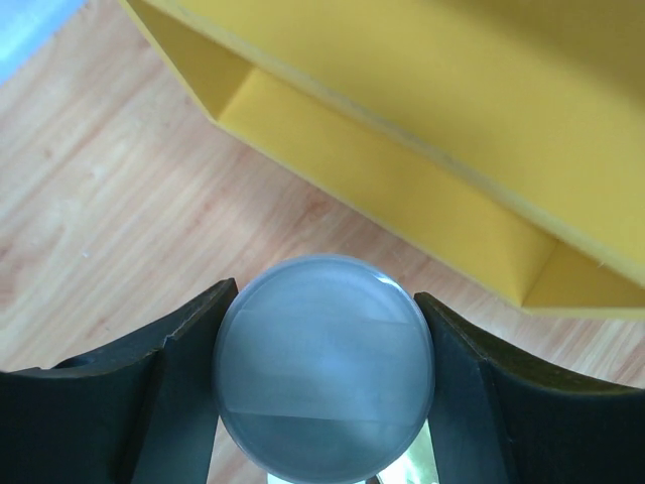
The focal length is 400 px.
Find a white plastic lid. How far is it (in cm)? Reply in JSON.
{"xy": [324, 370], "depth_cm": 10.9}
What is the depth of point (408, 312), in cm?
11.6
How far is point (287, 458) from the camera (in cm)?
10.7
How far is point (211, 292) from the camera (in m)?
0.13
